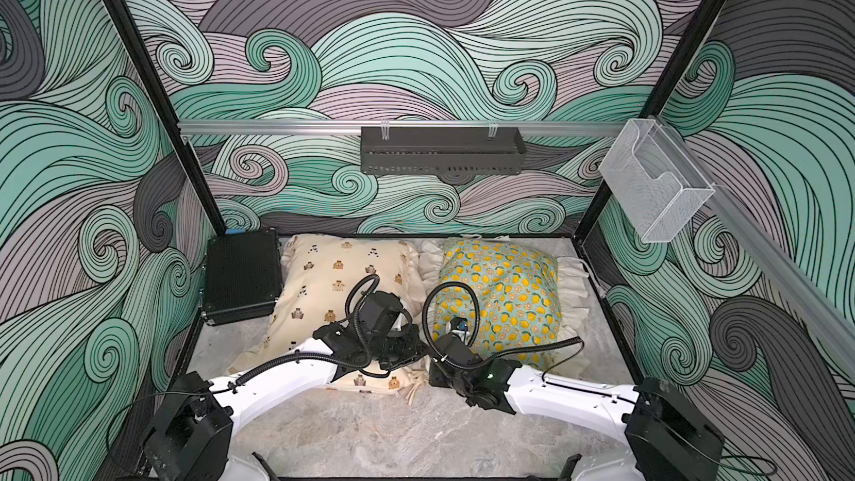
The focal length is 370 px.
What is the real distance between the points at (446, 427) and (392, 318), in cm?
36.4
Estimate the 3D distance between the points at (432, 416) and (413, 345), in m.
0.264
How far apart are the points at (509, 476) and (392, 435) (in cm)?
25.7
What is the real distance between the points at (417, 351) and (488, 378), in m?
0.136
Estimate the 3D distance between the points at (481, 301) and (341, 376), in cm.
49.8
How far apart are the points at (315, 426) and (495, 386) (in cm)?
45.2
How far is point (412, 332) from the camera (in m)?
0.710
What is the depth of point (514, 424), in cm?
85.1
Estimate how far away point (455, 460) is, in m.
0.804
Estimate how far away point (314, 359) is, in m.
0.556
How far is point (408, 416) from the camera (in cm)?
86.2
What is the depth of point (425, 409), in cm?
87.4
